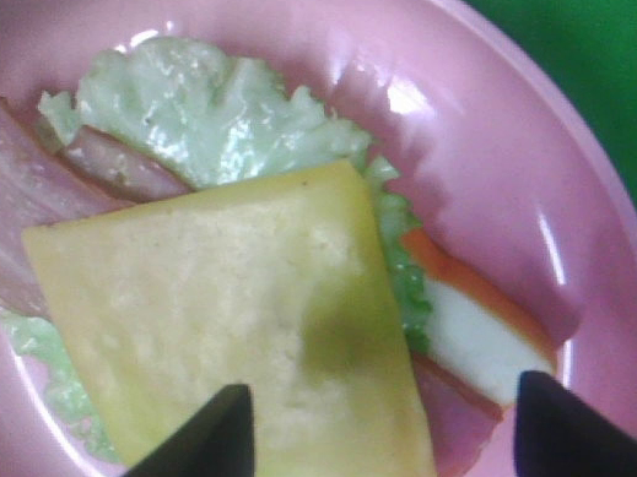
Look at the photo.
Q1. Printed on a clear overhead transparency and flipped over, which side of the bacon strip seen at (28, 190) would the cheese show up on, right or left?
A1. left

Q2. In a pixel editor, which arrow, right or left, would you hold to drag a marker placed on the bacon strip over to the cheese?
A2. right

